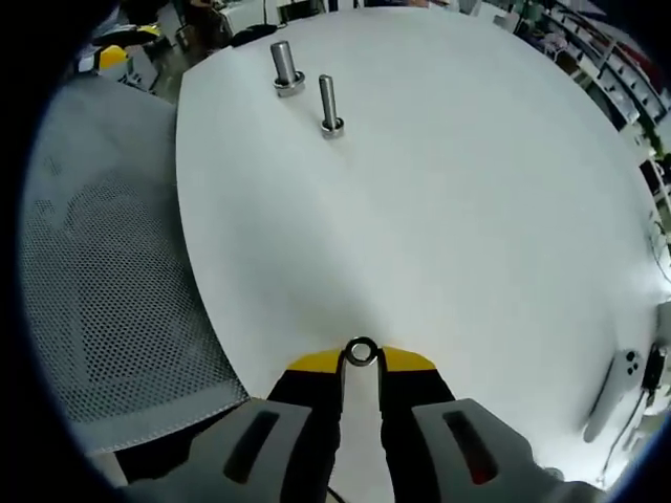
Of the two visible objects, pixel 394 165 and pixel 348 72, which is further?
pixel 348 72

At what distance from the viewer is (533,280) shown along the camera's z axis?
0.455ft

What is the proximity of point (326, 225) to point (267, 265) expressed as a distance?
5.1 cm

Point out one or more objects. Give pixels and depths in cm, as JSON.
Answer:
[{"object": "washer", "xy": [361, 353], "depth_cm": 12.7}, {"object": "white table", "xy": [440, 209], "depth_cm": 15.7}, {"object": "thicker stud", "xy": [283, 66], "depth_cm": 16.2}, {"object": "thinner stud", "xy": [331, 105], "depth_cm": 14.4}]

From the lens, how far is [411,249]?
0.489ft

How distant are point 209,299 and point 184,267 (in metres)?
0.050

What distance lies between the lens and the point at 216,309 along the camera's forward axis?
0.142 meters

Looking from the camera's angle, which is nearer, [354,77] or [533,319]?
[533,319]

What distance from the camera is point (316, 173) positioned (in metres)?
0.169

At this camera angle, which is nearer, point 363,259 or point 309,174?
point 363,259

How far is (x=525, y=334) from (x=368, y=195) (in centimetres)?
17.1

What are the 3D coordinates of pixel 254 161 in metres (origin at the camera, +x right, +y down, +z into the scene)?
(-0.087, -0.081, 0.176)

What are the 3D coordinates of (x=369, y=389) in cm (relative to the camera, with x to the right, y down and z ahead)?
(1.3, 9.0, 12.5)

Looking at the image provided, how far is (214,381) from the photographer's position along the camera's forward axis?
11.6cm

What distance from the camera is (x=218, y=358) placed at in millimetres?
134

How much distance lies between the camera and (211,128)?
198mm

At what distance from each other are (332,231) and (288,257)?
3.6 cm

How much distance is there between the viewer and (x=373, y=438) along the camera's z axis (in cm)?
11.4
